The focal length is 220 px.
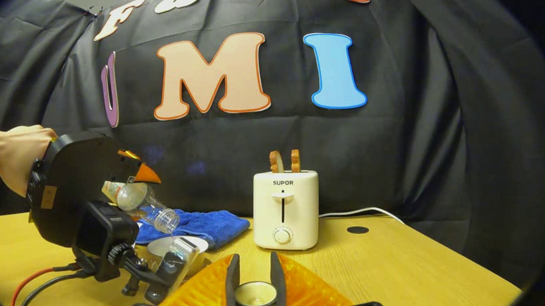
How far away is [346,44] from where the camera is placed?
0.57 m

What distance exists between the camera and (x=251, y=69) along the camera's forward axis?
58.8 cm

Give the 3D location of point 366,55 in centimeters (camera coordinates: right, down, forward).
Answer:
(30.6, -36.1, 56.5)

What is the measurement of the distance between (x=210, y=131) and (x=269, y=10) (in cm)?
54.0

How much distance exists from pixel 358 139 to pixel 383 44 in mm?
401

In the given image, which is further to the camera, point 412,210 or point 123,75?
point 123,75

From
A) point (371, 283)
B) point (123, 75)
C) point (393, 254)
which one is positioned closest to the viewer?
point (371, 283)

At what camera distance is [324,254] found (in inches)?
13.58

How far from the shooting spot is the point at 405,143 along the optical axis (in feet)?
1.79

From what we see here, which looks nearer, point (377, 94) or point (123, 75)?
point (377, 94)

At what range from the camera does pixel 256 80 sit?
59.0cm

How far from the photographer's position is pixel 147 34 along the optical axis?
0.62 metres

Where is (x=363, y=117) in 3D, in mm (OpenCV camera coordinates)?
(264, -117, 563)

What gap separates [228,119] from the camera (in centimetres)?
60.0

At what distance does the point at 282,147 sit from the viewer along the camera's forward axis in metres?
0.60

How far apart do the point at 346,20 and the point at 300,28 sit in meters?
0.18

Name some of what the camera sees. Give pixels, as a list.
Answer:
- lid [255,295]

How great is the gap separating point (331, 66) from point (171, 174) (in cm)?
64.1
